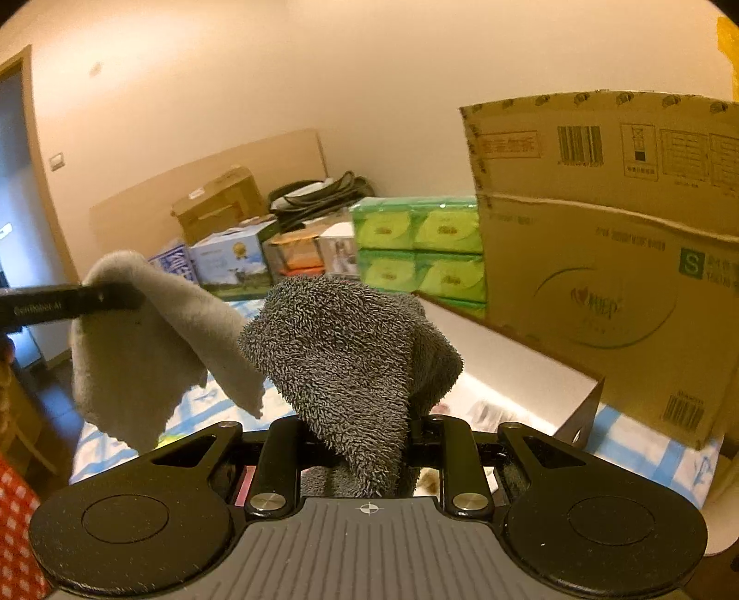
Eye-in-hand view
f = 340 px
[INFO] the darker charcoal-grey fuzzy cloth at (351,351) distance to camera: 94 mm
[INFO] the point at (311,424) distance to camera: 90 mm
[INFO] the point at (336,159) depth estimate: 1785 mm
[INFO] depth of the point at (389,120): 1300 mm
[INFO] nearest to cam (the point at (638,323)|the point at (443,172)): The point at (638,323)
